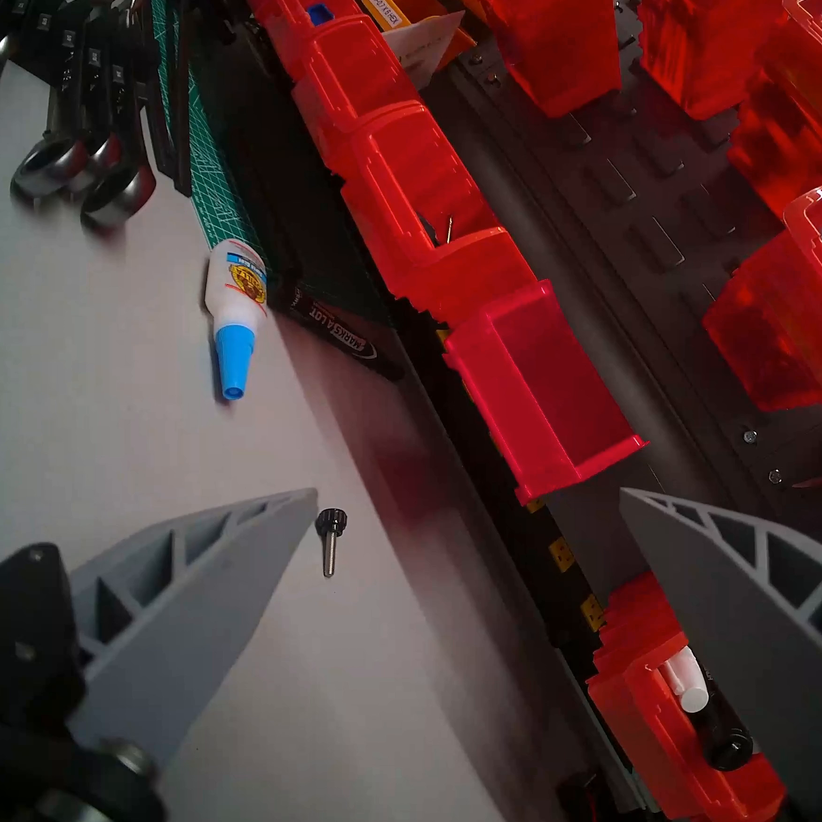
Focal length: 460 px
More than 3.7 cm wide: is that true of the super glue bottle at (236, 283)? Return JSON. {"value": false}
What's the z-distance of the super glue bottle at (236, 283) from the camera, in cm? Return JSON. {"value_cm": 23.4}
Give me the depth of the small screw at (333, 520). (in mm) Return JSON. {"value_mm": 218}
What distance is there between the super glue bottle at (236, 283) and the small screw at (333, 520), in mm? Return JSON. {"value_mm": 132}
